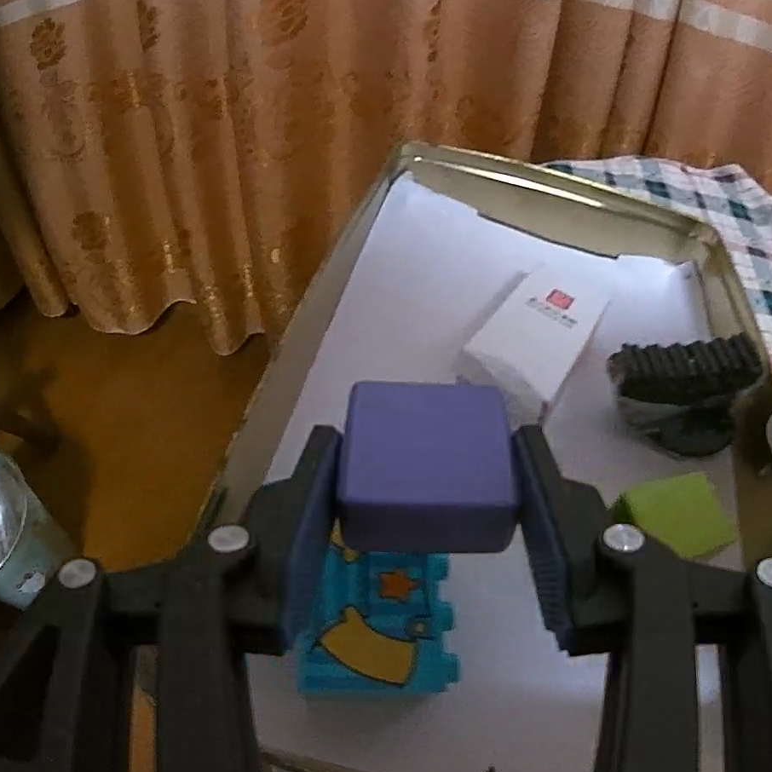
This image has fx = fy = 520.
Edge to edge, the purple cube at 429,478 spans 36 mm.
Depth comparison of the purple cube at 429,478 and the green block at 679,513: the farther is the green block.
